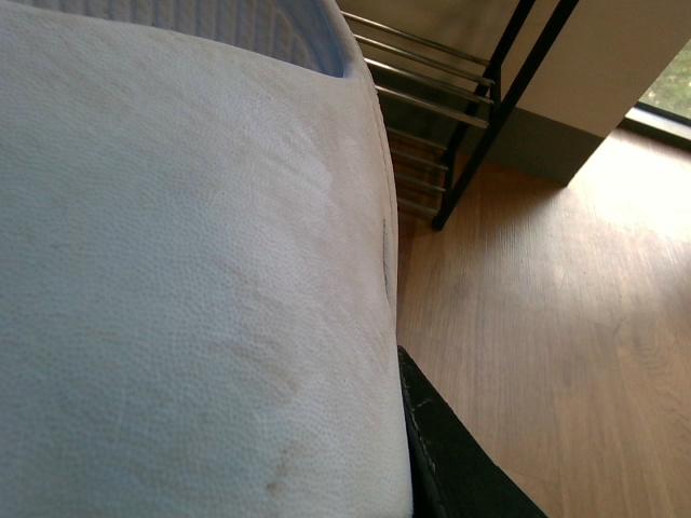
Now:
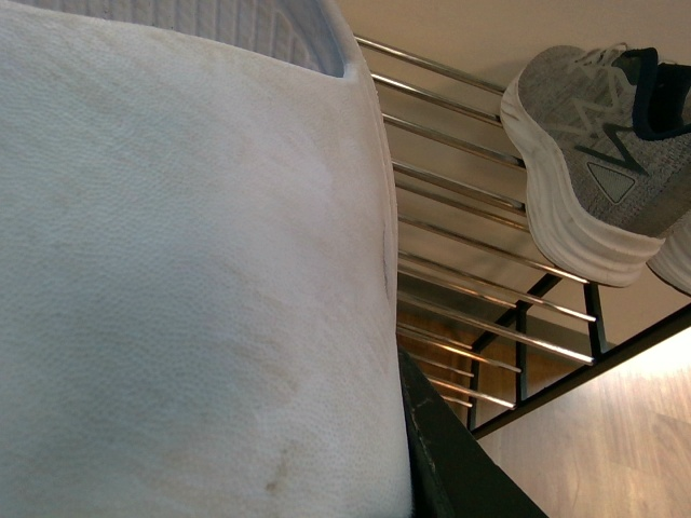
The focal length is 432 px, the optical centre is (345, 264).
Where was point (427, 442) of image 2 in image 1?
on the gripper
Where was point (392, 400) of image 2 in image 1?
on the gripper
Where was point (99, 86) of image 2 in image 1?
moved
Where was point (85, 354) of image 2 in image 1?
moved
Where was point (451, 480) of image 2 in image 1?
on the gripper
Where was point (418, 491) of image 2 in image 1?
on the gripper
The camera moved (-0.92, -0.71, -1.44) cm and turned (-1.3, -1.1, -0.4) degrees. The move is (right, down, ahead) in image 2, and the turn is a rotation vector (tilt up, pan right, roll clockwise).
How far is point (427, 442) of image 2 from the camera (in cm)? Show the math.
Match in image 1: it moves with the camera, so can't triangulate
Estimated depth ≈ 6.7 cm
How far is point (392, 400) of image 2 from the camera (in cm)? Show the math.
Match in image 1: it moves with the camera, so can't triangulate
Estimated depth ≈ 7.2 cm
